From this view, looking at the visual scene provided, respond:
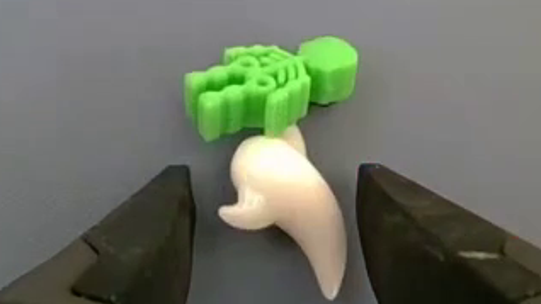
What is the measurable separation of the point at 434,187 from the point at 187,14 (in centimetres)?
5.8

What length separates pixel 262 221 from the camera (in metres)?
0.096

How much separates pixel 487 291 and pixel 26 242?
7.1 centimetres

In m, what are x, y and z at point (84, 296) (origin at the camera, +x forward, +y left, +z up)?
(0.060, 0.020, -0.016)

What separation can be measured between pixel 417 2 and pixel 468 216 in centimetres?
4.9

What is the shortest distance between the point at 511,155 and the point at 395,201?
1.47 inches

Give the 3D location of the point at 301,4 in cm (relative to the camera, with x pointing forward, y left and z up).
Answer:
(10.8, -0.6, 2.9)

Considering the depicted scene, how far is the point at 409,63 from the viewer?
0.112 meters

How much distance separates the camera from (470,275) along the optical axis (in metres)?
0.071

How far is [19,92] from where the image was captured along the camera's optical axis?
95 millimetres

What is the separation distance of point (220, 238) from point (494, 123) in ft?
0.194

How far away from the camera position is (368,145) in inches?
4.27

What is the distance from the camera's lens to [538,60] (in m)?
0.119

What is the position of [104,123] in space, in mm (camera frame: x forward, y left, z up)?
(98, 30, 5)

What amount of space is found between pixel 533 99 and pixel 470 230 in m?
0.050

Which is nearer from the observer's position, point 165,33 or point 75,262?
point 75,262

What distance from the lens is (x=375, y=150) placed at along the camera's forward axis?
10.9 centimetres

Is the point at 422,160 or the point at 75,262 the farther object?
the point at 422,160

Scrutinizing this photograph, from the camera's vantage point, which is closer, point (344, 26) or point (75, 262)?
point (75, 262)

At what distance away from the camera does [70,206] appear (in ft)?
0.312

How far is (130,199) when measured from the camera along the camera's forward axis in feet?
0.292
